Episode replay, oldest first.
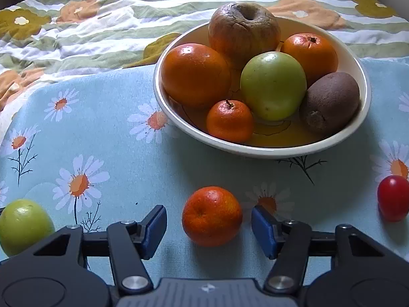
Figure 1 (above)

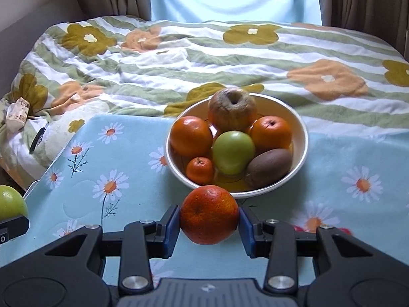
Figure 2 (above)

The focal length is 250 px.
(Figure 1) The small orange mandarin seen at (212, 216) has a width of 37 mm.
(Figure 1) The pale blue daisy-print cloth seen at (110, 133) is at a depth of 228 mm.
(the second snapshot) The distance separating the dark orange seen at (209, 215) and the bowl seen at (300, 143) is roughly 236 mm.
